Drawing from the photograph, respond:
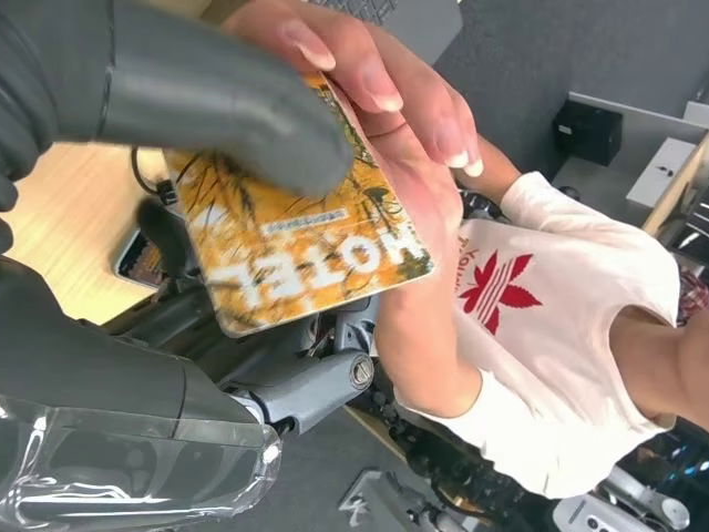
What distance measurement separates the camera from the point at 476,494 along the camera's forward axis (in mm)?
1713

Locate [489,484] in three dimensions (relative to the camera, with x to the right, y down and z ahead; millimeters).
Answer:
(483, 787, 1717)

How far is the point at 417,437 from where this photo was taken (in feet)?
6.364

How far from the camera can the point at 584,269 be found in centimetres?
68.1

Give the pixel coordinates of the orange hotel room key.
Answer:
(304, 237)

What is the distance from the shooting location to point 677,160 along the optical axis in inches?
91.27

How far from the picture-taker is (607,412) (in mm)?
598

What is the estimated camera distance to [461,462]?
1.793 m

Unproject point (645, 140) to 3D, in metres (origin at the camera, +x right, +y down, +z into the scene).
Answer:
(1.507, -0.653, 2.529)

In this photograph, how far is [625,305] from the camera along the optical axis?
63.6 cm

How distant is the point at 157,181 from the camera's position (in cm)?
40.1
